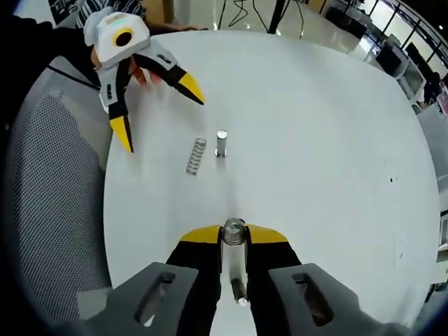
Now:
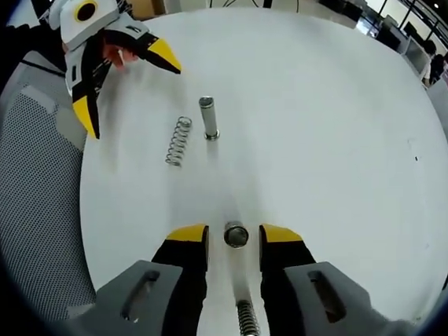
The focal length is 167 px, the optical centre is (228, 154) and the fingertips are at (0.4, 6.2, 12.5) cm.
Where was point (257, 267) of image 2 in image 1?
[244, 267]
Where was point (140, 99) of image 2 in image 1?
[162, 115]
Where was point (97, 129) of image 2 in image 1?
[131, 144]
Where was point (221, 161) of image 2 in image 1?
[227, 174]
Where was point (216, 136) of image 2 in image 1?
[224, 155]
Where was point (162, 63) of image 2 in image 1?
[188, 93]
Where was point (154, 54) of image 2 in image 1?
[183, 87]
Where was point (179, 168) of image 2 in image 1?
[195, 177]
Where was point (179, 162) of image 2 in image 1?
[195, 172]
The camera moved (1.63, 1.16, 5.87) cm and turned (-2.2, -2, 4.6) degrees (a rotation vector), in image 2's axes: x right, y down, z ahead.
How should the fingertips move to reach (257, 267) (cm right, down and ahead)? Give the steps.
Same point in image 1: (244, 267)
Lens distortion: too large to triangulate
Estimated depth ≈ 13.2 cm
Right of the camera ≈ 2.8 cm
Down from the camera ≈ 10.8 cm
From the fingertips = (right, down, depth) - fingertips = (2.8, 10.8, 13.2) - (0.4, 6.2, 12.5) = (2.4, 4.6, 0.7) cm
Is that point where the fingertips would close? no
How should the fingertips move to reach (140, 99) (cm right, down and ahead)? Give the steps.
Same point in image 1: (162, 115)
Lens distortion: too large to triangulate
Estimated depth ≈ 20.0 cm
Right of the camera ≈ -12.2 cm
Down from the camera ≈ -7.7 cm
From the fingertips = (right, down, depth) - fingertips = (-12.2, -7.7, 20.0) - (0.4, 6.2, 12.5) = (-12.6, -13.9, 7.5) cm
Is that point where the fingertips would close? no
